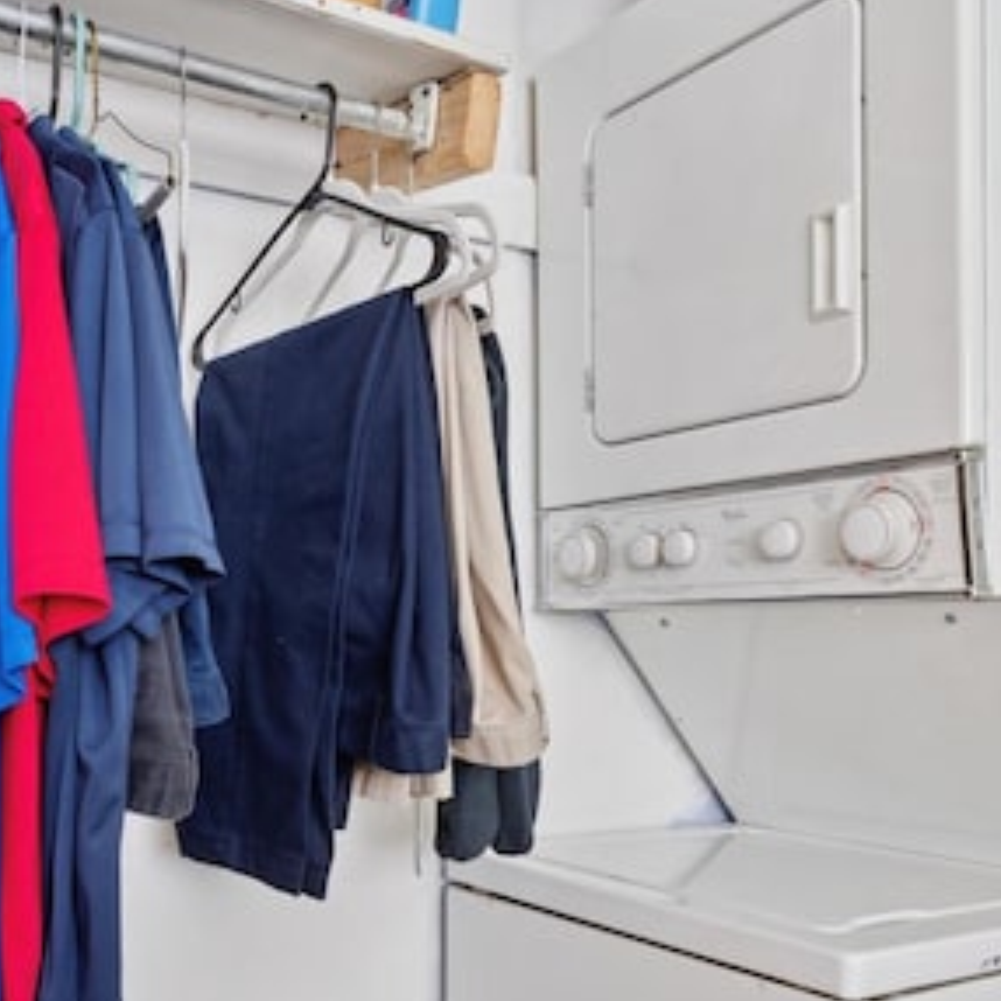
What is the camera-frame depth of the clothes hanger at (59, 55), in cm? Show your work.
Opposite edges: (59, 5), (56, 120)
Real span across the view ≈ 12.9 cm
Apparent span = sqrt((59 - 56)^2 + (120 - 5)^2) = 115 px
Focal length ≈ 1120 px
Distance = focal length * real span / apparent span = 1120 * 12.9 / 115 = 125.6 cm
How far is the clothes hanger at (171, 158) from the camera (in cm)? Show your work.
Opposite edges: (179, 55), (179, 328)
Real span across the view ≈ 38.8 cm
Apparent span = 328 - 55 = 273 px
Distance = focal length * real span / apparent span = 1120 * 38.8 / 273 = 159.2 cm
